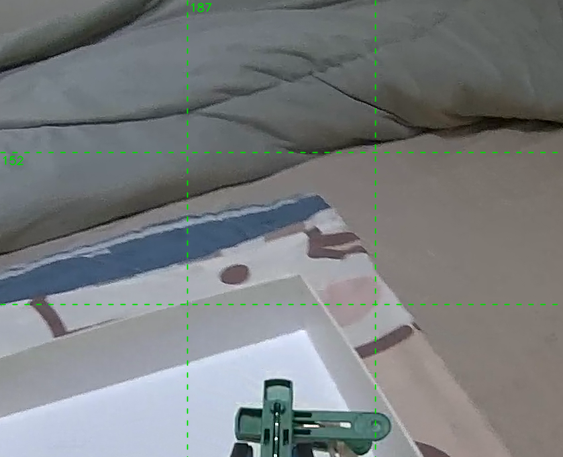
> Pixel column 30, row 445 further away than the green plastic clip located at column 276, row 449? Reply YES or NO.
YES
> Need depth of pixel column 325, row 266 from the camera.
approx. 40.5 centimeters
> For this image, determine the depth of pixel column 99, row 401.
approx. 32.8 centimeters
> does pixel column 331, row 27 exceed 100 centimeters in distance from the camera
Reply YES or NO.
NO
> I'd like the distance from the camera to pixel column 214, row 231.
approx. 50.1 centimeters
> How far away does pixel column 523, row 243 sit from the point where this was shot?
approx. 46.2 centimeters
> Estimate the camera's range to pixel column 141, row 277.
approx. 43.5 centimeters
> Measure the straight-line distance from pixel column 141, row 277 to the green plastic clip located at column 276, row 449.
approx. 33.6 centimeters
